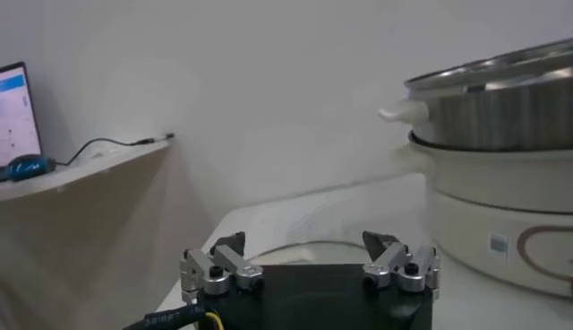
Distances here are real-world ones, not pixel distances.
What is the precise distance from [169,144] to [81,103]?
25.3cm

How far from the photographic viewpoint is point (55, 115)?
2.442ft

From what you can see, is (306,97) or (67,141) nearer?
(306,97)

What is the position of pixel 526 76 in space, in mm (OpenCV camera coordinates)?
(186, -71, 228)

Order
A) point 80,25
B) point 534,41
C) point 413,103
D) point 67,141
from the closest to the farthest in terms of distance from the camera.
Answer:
point 413,103 < point 534,41 < point 80,25 < point 67,141

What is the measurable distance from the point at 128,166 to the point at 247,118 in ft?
1.119

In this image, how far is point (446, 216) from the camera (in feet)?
1.114

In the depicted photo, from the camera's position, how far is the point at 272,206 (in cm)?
68.3

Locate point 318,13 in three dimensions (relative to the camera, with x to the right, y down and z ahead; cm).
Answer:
(6.1, -32.7, 62.0)

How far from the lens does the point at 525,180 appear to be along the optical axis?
0.253 m

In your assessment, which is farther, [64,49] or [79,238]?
[79,238]

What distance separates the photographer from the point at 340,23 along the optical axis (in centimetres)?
62.0

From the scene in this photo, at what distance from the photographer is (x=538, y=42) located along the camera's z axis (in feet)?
1.944

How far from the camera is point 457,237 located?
0.328m

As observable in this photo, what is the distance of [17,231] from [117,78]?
1.869ft

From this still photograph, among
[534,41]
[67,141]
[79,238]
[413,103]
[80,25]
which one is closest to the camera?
[413,103]

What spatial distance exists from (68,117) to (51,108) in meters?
0.050

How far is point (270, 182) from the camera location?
72.7cm

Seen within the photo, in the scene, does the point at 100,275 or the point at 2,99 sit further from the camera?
the point at 100,275

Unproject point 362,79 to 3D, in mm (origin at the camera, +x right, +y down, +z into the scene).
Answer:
(160, -193, 644)

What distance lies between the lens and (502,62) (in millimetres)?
438

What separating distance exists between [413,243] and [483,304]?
0.440 ft

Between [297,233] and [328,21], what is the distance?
44.2 centimetres
